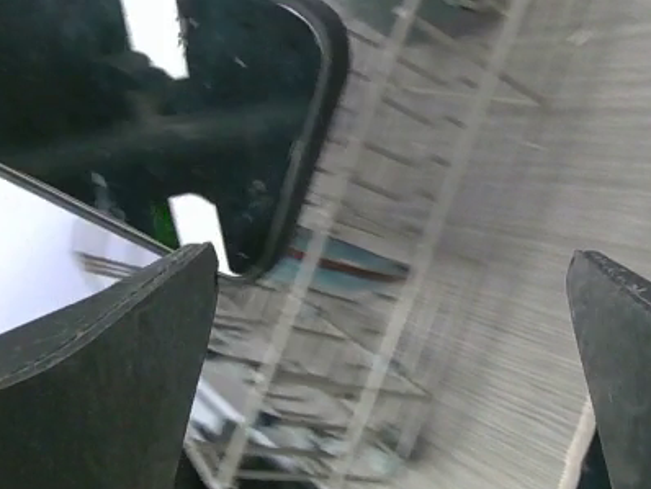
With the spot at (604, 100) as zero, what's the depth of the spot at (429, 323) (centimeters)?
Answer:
7.7 centimeters behind.
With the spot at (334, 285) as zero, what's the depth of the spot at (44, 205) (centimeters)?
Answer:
37.4 centimeters behind.
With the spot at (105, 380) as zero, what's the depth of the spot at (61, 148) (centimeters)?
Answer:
6.9 centimeters behind.
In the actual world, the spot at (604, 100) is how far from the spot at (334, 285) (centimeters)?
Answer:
About 21.5 centimeters.
